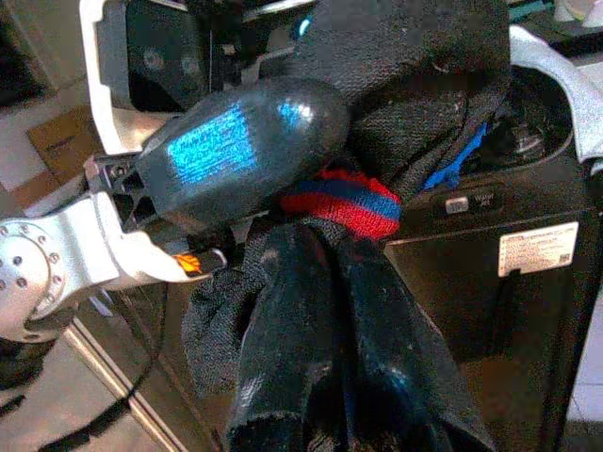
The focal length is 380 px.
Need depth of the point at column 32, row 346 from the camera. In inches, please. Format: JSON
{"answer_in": 8.0}
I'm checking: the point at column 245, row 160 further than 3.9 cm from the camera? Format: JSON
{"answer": true}
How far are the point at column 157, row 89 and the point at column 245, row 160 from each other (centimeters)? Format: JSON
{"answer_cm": 8.0}
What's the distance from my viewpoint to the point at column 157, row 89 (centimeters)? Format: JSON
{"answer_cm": 13.6}
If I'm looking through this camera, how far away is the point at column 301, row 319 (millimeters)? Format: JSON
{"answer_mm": 62}
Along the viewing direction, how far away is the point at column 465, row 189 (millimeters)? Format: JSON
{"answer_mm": 313}
